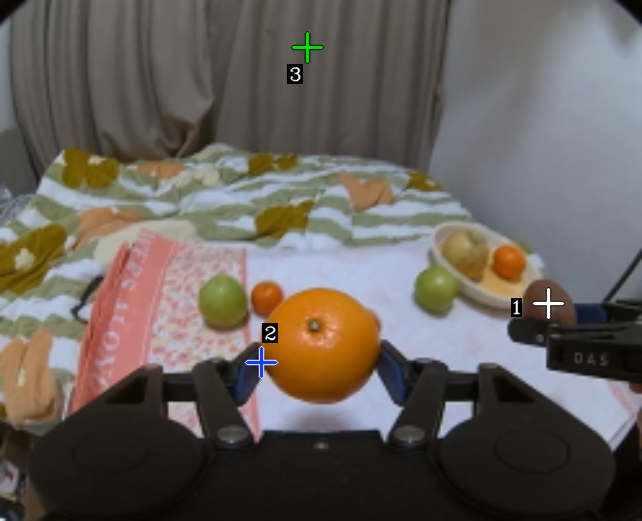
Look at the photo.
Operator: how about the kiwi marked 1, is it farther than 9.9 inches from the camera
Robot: No.
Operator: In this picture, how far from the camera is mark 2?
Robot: Approx. 5.1 inches.
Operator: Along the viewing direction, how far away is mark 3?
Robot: Approx. 41.7 inches.
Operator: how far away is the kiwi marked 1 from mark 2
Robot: Approx. 7.8 inches.
